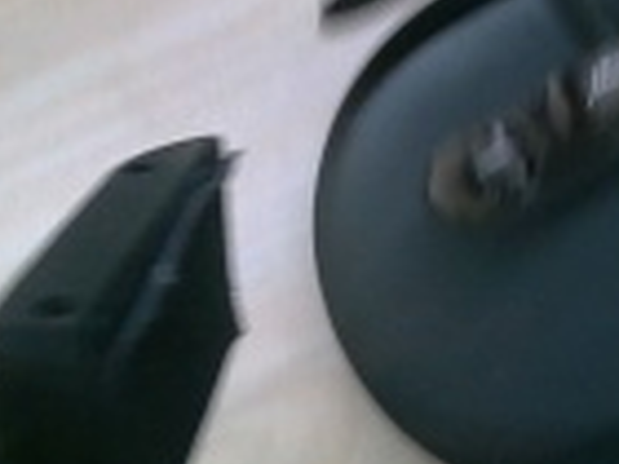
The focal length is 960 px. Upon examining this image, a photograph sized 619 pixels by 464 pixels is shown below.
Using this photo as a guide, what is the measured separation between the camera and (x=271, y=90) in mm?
290

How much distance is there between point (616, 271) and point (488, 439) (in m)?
0.062

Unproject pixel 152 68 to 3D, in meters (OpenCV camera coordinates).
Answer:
(-0.046, -0.050, 0.293)

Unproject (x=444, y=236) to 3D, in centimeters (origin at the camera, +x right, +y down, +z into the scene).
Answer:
(4.0, 0.1, 28.3)

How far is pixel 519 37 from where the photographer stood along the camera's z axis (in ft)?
0.935

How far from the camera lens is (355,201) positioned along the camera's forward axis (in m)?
0.285

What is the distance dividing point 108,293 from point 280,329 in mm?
211

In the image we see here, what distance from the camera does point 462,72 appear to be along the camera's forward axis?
0.285 meters

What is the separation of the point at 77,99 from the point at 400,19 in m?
0.100

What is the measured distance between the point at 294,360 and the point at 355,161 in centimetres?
6.0

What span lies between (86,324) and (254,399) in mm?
216

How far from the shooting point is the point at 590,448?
278 mm

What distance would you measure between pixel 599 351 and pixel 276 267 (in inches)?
3.85

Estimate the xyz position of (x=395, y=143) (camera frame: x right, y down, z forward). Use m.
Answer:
(0.026, -0.027, 0.285)

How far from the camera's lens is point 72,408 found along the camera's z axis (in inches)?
2.85

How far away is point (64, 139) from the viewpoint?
293 mm

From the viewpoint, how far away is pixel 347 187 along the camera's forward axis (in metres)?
0.285

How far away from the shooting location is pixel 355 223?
0.285 metres
